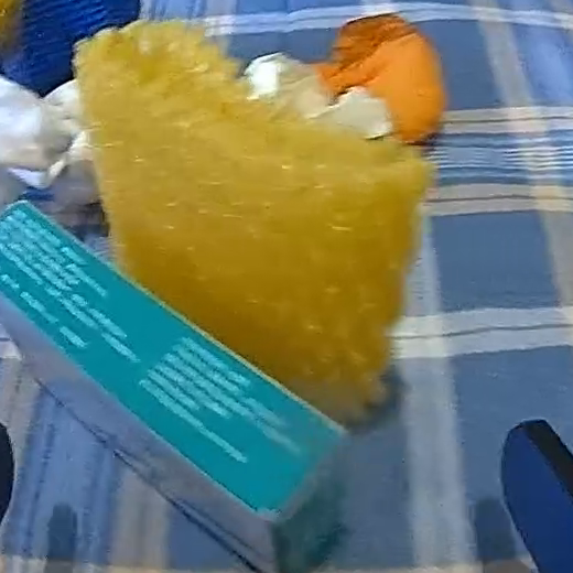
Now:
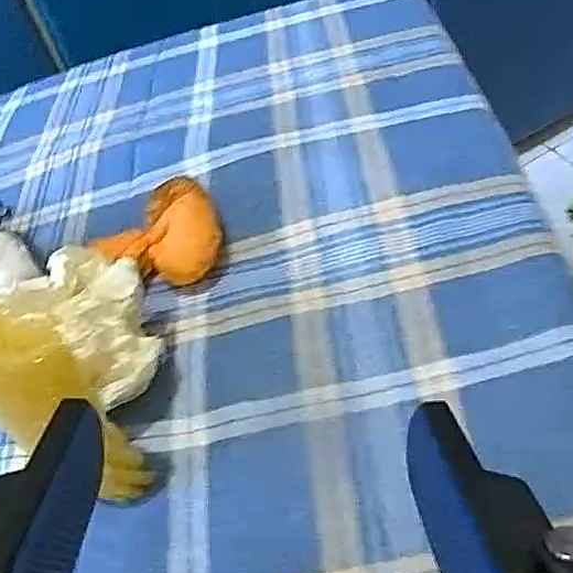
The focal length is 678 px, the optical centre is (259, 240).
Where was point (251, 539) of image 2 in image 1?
hidden
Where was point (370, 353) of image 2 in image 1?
out of view
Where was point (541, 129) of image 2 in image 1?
out of view
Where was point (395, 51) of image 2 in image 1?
out of view
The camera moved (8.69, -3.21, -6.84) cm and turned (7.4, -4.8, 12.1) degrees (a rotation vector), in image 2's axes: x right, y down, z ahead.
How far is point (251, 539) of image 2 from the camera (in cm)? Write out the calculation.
Same point in image 1: hidden, so can't triangulate
Depth ≈ 19.4 cm
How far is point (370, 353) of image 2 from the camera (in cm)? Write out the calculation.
Same point in image 1: out of view, so can't triangulate
Depth ≈ 23.4 cm
